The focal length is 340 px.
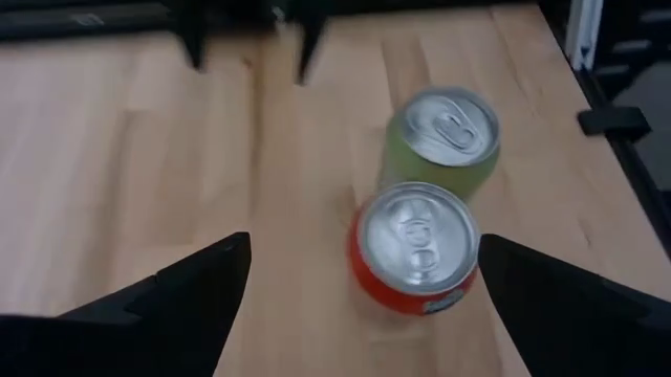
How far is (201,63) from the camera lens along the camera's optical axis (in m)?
0.206

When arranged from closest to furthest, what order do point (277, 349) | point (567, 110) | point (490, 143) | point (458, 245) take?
point (458, 245), point (490, 143), point (277, 349), point (567, 110)

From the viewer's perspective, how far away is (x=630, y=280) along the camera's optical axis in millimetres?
261

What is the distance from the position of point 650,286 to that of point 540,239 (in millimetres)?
83

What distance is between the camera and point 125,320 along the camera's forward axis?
54mm

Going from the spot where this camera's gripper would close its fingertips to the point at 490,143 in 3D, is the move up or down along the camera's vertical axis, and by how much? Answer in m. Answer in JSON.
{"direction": "up", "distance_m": 0.045}

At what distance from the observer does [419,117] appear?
192 mm

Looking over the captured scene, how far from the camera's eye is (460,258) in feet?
0.500

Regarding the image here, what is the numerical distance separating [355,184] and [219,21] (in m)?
0.268

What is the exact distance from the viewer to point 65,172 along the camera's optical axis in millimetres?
325

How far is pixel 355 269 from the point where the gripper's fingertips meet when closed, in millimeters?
57

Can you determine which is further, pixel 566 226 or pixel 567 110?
pixel 567 110

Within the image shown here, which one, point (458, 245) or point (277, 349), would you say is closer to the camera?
point (458, 245)

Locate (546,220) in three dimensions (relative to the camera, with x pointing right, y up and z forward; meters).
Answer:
(0.177, -0.024, 0.286)

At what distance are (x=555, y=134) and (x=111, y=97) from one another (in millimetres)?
459

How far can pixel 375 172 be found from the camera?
31.2 centimetres

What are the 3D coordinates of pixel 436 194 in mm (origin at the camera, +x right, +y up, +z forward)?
(48, -1, 166)

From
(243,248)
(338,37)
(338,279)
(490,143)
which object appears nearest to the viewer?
(243,248)

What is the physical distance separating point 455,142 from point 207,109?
0.883 ft

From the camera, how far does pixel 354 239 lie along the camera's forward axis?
16.4 centimetres

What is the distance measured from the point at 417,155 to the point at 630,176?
0.250 metres

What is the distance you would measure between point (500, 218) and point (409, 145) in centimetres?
15.2

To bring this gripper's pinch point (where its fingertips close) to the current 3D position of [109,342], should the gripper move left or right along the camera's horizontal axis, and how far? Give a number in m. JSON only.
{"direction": "left", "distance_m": 0.043}

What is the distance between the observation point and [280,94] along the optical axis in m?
0.358

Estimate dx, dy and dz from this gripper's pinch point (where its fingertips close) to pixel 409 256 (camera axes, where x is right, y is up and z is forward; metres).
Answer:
(0.022, -0.010, 0.044)

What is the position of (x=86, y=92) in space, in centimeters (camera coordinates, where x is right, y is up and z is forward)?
(-27.7, 11.0, 36.9)

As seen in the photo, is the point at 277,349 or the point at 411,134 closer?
the point at 411,134
